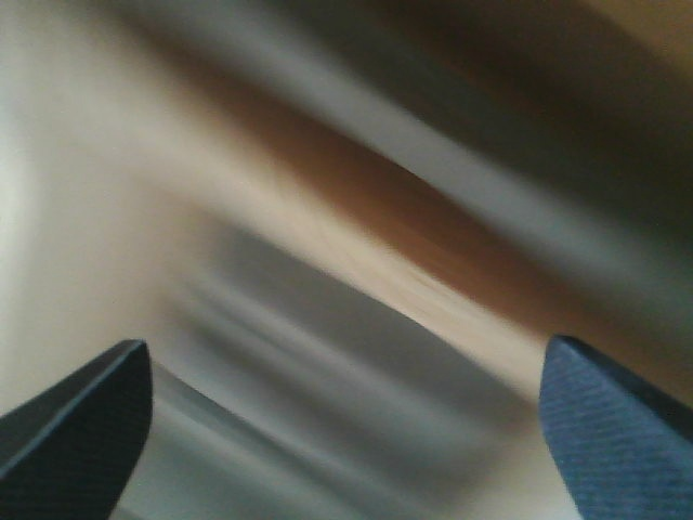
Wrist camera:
estimated depth of pixel (225, 154) (millimetres): 246
camera proximity pixel (535, 302) vs pixel (602, 364): pixel (602, 364)
pixel (452, 325) camera distance (millimetres): 238
pixel (565, 419) depth beyond pixel (633, 443) (millimetres): 26
camera range to pixel (296, 236) (millimetres): 252
range pixel (565, 419) to pixel (633, 443) (millimetres): 26
